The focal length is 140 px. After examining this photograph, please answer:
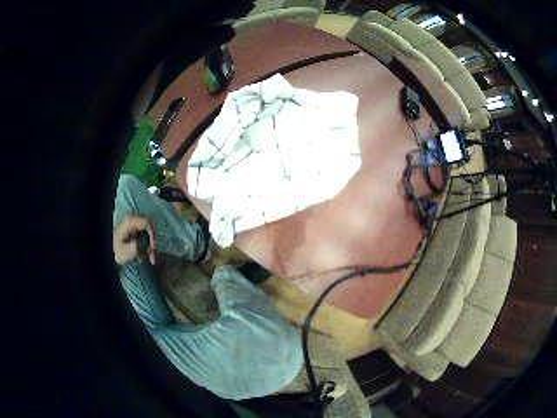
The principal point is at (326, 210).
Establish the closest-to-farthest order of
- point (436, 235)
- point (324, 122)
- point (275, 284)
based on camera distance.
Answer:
point (324, 122) < point (275, 284) < point (436, 235)

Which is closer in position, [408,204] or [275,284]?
[408,204]

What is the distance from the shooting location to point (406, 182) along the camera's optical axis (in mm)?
318

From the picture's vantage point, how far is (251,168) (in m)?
0.236

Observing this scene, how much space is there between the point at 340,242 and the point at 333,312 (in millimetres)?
771

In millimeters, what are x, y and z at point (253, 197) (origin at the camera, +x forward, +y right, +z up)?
(238, -134, 24)

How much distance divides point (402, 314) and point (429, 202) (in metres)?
0.902

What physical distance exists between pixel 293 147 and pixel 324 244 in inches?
7.91

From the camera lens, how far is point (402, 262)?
0.328 meters

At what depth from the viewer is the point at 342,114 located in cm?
27.4

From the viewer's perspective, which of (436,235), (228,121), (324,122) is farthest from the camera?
(436,235)

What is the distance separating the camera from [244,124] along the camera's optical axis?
0.206 metres

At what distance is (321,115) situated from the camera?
10.16 inches

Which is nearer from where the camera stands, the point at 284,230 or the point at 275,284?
the point at 284,230

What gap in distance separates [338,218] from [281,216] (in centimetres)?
11.1

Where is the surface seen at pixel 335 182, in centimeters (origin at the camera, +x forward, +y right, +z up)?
(27.2, 1.6, 5.5)

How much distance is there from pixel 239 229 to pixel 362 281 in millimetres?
283

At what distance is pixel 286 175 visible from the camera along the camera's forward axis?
0.252 metres

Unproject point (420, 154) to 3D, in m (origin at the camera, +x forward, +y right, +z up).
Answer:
(0.356, 0.290, 0.175)

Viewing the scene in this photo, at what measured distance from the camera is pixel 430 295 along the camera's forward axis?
68.5cm

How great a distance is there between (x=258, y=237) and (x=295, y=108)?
0.276m

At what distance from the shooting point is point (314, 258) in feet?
0.899

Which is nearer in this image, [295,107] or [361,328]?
[295,107]
